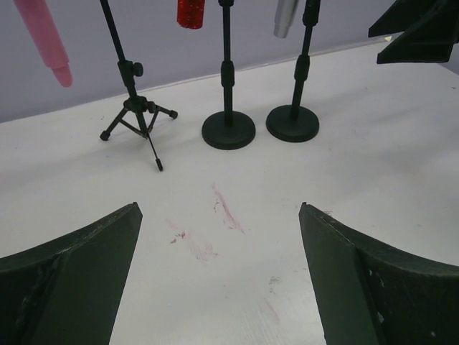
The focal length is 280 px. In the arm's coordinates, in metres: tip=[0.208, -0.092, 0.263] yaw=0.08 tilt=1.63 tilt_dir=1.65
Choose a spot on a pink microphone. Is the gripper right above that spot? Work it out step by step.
Pink microphone: pixel (36, 14)
Going straight down, the gripper lands at: (230, 337)
Offset right in the image ≈ -0.230 m
Offset up in the image ≈ 0.287 m
Image right, in the arm's axes = (cos(yaw), sin(yaw)) = (cos(0.08), sin(0.08)) = (0.997, 0.080)
Image up, in the arm's axes = (-sin(yaw), cos(yaw)) = (-0.080, 0.997)
Move = offset right * image right + offset up * image up = -0.230 * (0.997, 0.080) + 0.287 * (-0.080, 0.997) = (-0.252, 0.268) m
Goal = tip + move = (0.208, -0.092) + (-0.252, 0.268) = (-0.044, 0.176) m
Distance to move = sqrt((-0.252)^2 + 0.268^2) = 0.368 m
Lined up (within 0.02 m)? 0.368 >= 0.02, so no
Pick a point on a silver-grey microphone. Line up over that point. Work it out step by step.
Silver-grey microphone: pixel (285, 11)
Going straight down, the gripper lands at: (230, 337)
Offset right in the image ≈ 0.094 m
Offset up in the image ≈ 0.404 m
Image right, in the arm's axes = (cos(yaw), sin(yaw)) = (cos(0.08), sin(0.08)) = (0.997, 0.080)
Image up, in the arm's axes = (-sin(yaw), cos(yaw)) = (-0.080, 0.997)
Move = offset right * image right + offset up * image up = 0.094 * (0.997, 0.080) + 0.404 * (-0.080, 0.997) = (0.061, 0.410) m
Goal = tip + move = (0.208, -0.092) + (0.061, 0.410) = (0.269, 0.318) m
Distance to move = sqrt(0.061^2 + 0.410^2) = 0.415 m
Lined up to begin with (within 0.02 m)? 0.415 >= 0.02, so no
